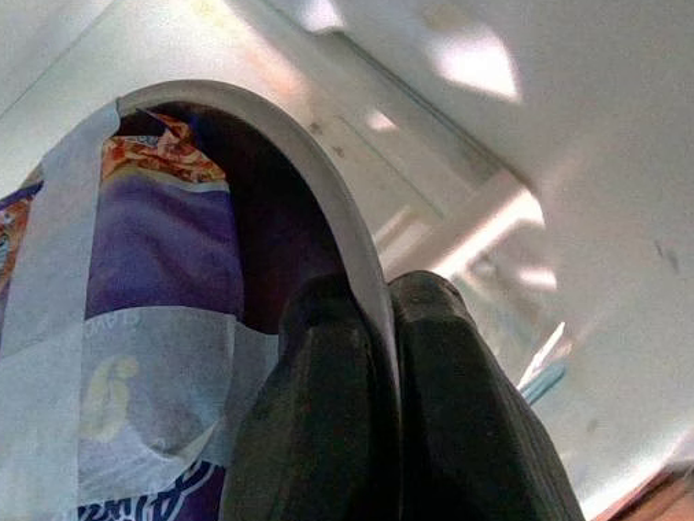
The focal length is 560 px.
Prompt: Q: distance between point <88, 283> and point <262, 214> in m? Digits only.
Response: 0.038

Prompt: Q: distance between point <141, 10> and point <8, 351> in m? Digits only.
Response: 0.244

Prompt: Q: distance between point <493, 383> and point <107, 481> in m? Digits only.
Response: 0.067

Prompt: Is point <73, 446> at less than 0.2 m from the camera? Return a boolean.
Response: true

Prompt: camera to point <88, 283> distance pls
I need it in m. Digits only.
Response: 0.112

